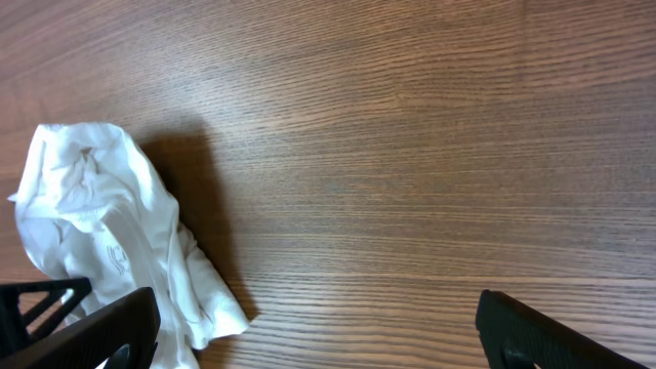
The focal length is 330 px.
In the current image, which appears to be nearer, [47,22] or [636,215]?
[636,215]

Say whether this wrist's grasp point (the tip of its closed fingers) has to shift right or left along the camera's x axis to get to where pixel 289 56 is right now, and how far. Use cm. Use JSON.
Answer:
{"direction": "left", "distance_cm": 2.6}

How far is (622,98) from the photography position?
18.5 cm

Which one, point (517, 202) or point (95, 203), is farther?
point (95, 203)

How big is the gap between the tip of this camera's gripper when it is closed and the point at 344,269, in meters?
0.177

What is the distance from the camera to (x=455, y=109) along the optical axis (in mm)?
215

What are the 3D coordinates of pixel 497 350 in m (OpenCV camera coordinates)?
(0.045, 0.043, 0.085)

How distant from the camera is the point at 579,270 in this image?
0.211m

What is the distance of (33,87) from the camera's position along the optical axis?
1.138ft

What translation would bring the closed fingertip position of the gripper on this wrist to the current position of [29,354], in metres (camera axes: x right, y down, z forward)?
(-0.052, -0.005, -0.036)

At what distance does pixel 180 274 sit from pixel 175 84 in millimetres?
161

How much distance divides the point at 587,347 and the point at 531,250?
0.179 metres

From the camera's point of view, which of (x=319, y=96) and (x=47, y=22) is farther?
(x=47, y=22)

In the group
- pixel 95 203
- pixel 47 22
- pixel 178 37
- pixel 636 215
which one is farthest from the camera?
pixel 47 22

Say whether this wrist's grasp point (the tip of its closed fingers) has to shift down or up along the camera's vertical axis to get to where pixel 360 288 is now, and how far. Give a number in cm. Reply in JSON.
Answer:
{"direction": "down", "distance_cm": 5.0}

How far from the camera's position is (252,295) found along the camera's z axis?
306 millimetres

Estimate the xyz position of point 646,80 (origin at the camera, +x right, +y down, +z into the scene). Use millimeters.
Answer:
(175, -56, 180)

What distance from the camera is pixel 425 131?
0.224 m

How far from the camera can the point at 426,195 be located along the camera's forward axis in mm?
233

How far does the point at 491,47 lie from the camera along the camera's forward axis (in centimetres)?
20.1

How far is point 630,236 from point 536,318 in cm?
18.5

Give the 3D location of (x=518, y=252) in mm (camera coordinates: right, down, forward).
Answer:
(129, 46, 221)

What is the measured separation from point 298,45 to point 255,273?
19.5 cm

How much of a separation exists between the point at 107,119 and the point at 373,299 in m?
0.300

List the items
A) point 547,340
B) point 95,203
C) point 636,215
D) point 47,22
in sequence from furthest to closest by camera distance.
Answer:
point 47,22 → point 95,203 → point 636,215 → point 547,340

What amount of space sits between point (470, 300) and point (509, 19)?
18.7 centimetres

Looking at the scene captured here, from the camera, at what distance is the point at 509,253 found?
0.732ft
